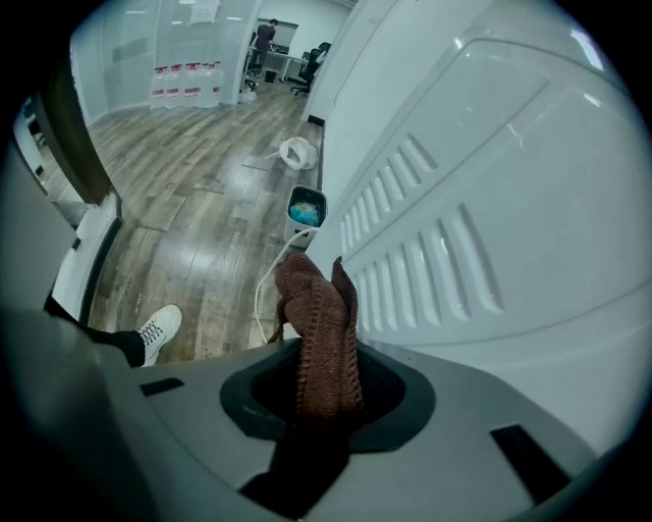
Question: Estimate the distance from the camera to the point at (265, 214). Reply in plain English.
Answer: Maybe 0.779 m.

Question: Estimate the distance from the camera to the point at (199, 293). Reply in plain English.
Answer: Maybe 0.514 m.

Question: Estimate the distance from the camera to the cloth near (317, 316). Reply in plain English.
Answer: Maybe 0.086 m.

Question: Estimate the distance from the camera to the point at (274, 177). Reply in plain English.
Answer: Maybe 0.912 m.

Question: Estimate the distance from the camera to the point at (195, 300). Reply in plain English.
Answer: Maybe 0.497 m.

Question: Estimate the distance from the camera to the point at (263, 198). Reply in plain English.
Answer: Maybe 0.815 m.

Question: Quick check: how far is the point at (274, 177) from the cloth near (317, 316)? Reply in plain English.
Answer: Roughly 1.081 m in a straight line.

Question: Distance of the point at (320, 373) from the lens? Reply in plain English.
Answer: 0.073 m from the camera.

